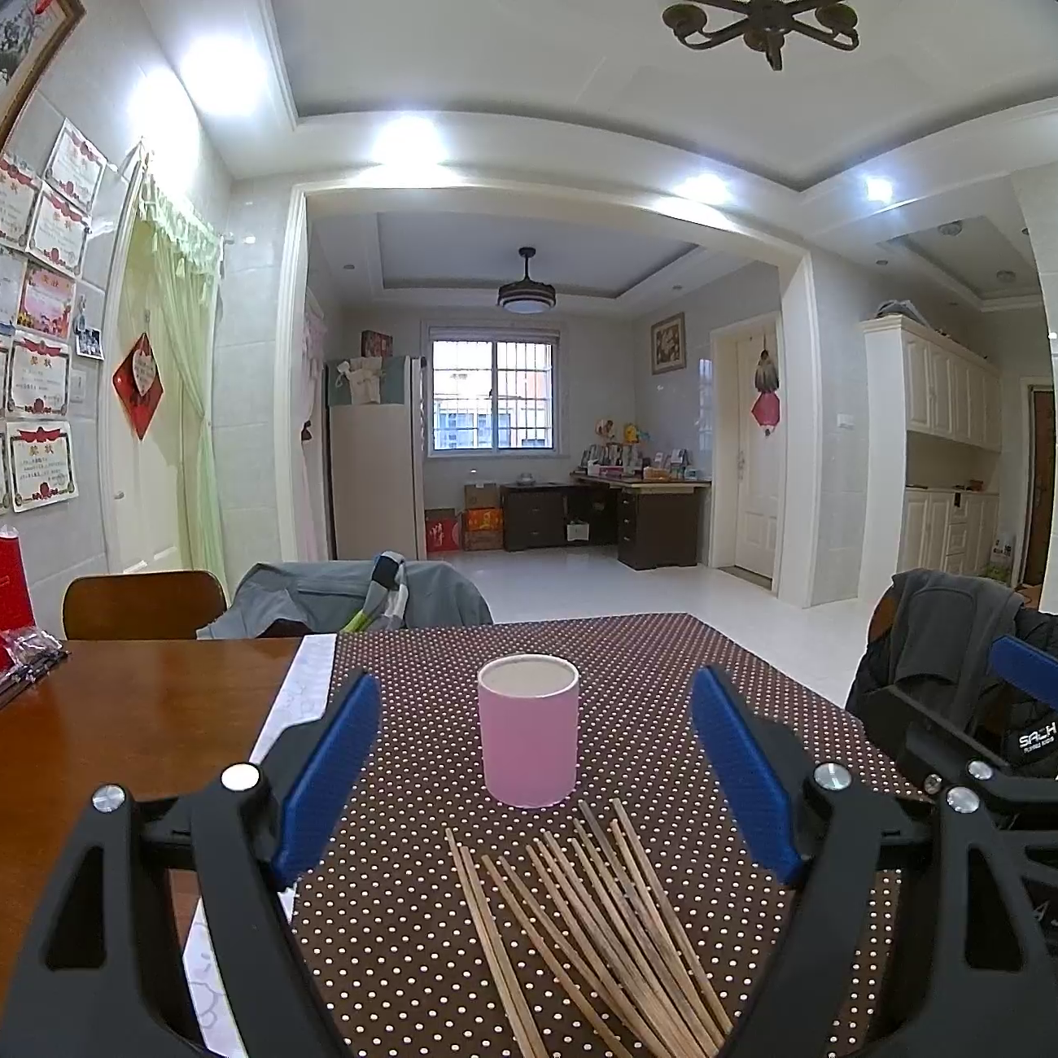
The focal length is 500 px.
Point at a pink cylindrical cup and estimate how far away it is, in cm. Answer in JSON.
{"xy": [529, 728], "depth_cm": 34.5}
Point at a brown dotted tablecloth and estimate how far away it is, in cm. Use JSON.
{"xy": [636, 660], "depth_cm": 64.0}
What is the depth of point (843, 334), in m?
2.65
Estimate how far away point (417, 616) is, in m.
0.83
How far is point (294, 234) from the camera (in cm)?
185.1
